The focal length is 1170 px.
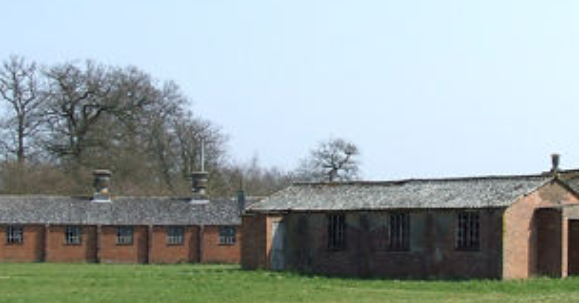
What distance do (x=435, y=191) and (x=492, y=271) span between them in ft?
17.2

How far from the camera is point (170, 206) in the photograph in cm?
7359

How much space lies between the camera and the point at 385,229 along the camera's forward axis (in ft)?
160

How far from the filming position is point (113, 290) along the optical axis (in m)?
38.0

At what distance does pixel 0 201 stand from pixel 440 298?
4544 centimetres

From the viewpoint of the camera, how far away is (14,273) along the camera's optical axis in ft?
174

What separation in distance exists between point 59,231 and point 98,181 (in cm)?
416

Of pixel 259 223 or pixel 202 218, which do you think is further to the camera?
pixel 202 218

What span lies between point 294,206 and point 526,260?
1163 centimetres

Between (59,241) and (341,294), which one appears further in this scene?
(59,241)

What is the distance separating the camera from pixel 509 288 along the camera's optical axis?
1520 inches

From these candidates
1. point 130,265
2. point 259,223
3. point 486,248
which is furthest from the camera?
point 130,265

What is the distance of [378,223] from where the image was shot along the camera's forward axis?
4920 cm

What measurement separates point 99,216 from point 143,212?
2671 millimetres

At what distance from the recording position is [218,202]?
74.1 metres

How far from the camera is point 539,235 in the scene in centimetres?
4609

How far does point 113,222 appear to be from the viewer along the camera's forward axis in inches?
2846

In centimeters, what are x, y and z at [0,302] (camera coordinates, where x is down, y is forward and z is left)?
(421, 3334, 808)

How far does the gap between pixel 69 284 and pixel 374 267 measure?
43.5 feet

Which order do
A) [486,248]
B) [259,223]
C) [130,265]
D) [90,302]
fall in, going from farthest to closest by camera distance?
[130,265] → [259,223] → [486,248] → [90,302]

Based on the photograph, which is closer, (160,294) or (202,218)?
(160,294)

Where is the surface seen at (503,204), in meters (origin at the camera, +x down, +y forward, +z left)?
(2.04, 44.66, -8.19)

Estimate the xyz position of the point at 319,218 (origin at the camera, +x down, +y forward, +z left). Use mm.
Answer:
(2928, 51655, -1304)
